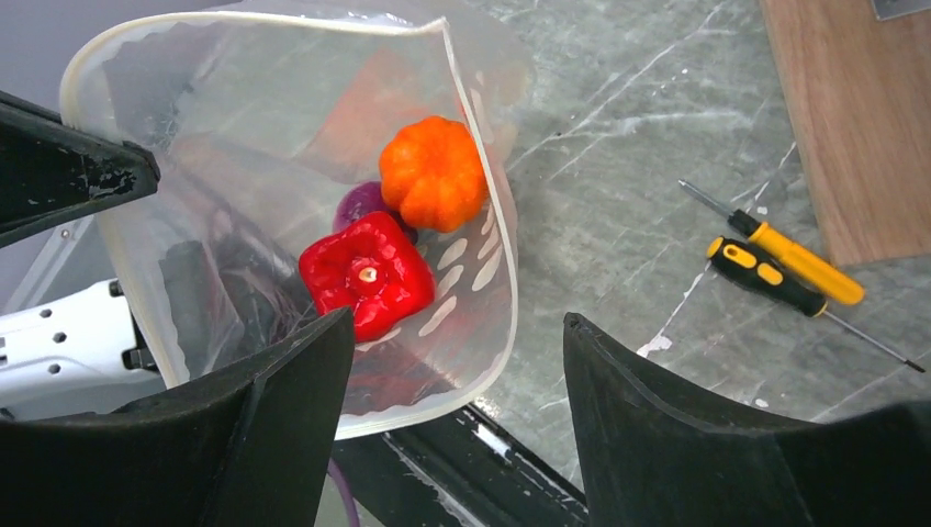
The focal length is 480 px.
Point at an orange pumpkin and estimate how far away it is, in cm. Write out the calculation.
Position in the image: (435, 187)
Endpoints: (410, 125), (453, 229)
Size in the image = √((453 - 410)² + (229 - 125)²) = 113 px
Physical size ≈ 7.5 cm
Depth = focal length × physical size / size in the image = 480 × 7.5 / 113 = 31.9 cm
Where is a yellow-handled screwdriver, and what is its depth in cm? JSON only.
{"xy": [836, 284], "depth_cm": 32.7}
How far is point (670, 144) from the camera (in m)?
0.38
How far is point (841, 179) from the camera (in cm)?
33.7
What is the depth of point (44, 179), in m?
0.14
